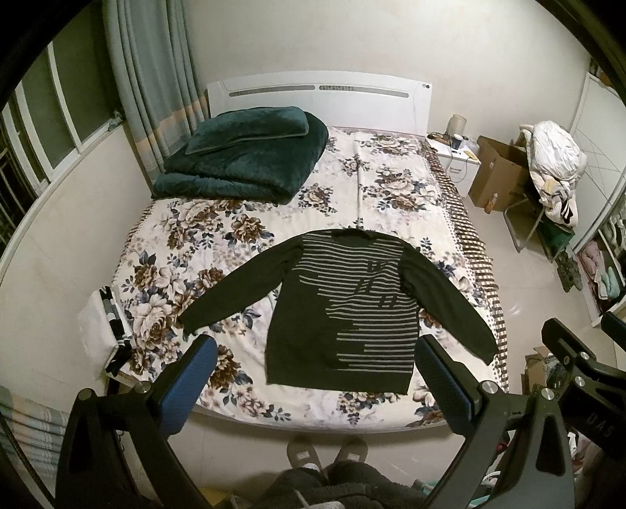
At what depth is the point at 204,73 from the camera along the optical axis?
51.60 inches

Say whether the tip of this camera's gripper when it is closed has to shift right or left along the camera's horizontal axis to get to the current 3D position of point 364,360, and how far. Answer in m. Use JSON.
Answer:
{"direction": "right", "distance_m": 0.143}

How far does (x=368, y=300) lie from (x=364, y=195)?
55.3 cm

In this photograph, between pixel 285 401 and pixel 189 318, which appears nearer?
pixel 285 401

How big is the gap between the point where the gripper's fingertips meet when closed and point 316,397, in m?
0.592

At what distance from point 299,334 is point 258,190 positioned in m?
0.661

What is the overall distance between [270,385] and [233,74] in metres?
2.052

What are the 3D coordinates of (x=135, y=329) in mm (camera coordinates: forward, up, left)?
(686, -239, 668)

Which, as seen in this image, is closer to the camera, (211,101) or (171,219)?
(171,219)

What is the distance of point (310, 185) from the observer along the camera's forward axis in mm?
1132

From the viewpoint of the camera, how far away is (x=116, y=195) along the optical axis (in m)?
0.987

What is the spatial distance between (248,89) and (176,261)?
1.483 metres

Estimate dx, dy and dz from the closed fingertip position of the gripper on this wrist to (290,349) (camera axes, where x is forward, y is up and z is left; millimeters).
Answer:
(550, -215, 75)

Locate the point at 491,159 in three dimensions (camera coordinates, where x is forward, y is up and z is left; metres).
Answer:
(1.456, 0.878, -1.465)

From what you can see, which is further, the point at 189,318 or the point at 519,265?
the point at 519,265

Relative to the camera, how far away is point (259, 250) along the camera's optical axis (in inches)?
35.15

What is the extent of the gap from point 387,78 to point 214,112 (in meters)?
1.408

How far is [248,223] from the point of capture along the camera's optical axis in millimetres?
978

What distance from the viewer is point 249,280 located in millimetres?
804

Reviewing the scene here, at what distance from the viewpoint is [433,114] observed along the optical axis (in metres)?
1.523

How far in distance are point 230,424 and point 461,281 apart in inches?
45.48

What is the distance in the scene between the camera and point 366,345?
2.229ft

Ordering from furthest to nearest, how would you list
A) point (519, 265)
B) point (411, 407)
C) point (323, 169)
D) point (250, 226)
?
point (519, 265) > point (323, 169) > point (250, 226) > point (411, 407)

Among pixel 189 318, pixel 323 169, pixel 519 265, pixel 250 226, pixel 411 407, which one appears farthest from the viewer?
pixel 519 265

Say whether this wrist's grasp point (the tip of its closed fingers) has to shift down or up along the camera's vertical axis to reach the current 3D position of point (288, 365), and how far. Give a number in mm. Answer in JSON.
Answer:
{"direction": "down", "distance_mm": 260}

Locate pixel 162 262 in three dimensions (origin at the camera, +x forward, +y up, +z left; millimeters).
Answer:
(854, 9, 637)

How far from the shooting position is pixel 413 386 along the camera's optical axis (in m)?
0.612
